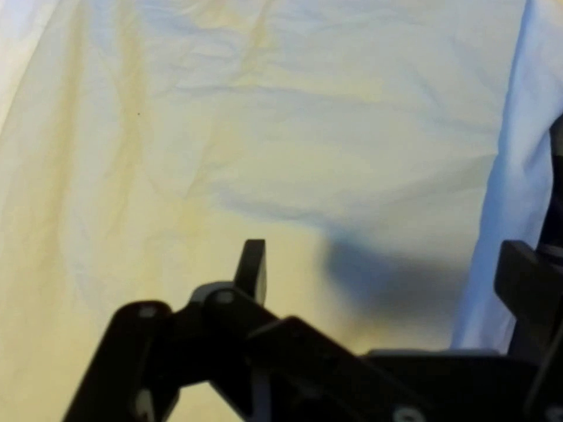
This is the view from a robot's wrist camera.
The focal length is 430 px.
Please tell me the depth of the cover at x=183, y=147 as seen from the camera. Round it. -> about 10 inches
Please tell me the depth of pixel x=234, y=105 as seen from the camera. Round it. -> about 10 inches
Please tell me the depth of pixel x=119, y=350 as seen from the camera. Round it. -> about 4 inches
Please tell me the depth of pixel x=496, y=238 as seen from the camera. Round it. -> about 9 inches
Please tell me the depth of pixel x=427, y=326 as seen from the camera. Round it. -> about 7 inches
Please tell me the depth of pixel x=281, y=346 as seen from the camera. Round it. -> about 4 inches
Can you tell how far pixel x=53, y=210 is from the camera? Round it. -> about 13 inches
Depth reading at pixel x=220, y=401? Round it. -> about 8 inches
